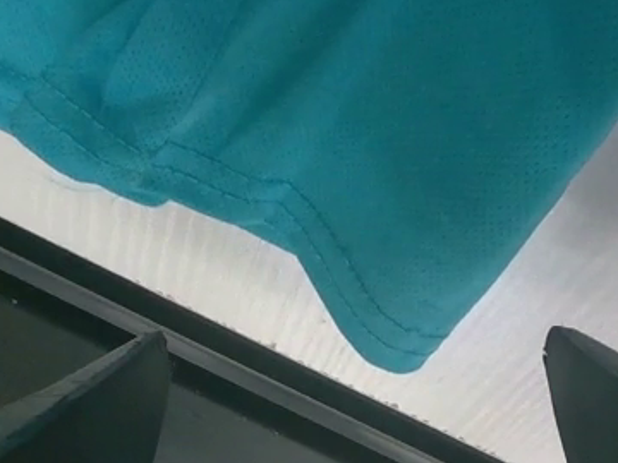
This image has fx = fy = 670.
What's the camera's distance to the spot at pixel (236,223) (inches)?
7in.

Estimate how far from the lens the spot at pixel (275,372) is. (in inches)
9in.

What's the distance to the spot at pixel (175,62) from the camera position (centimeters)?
15cm.

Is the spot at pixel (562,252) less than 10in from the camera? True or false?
True.

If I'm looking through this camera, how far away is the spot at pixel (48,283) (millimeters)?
238mm.

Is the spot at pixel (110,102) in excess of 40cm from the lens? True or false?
False.

